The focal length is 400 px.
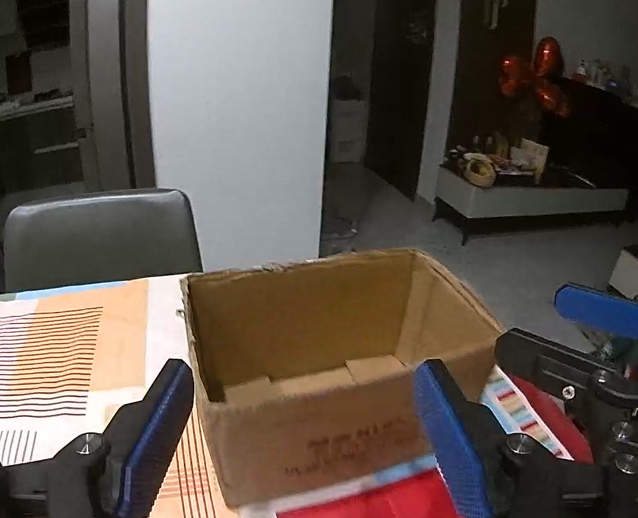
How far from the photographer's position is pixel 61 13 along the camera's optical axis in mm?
2301

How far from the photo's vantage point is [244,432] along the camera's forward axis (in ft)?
0.755

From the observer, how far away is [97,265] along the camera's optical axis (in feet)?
1.994

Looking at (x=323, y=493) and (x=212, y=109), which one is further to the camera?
(x=212, y=109)

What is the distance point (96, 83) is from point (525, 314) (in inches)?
83.23

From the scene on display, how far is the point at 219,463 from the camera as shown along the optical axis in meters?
0.244

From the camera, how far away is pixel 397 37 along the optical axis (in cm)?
277.3

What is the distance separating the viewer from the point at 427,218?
268.0cm

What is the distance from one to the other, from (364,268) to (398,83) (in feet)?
9.590

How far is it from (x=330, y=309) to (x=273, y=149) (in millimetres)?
1056

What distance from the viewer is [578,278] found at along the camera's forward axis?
2097mm

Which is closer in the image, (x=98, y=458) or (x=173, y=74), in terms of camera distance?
(x=98, y=458)

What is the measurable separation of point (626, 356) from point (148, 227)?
0.805 m

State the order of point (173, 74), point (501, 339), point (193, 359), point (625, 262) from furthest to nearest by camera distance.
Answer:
1. point (625, 262)
2. point (173, 74)
3. point (193, 359)
4. point (501, 339)

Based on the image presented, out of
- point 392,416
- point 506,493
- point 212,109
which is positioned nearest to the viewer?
point 506,493

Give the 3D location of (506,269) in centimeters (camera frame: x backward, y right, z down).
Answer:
(-212.5, 108.7, 5.6)

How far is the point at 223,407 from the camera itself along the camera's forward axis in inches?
8.52

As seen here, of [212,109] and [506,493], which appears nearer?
[506,493]

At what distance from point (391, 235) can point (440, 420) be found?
235.9cm

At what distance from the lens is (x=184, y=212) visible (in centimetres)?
64.4

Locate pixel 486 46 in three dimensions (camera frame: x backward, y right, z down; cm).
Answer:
(-210.7, 107.4, -134.5)

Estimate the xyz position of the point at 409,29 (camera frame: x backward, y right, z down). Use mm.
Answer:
(-2582, 694, -1720)

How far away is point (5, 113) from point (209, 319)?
333.5 cm
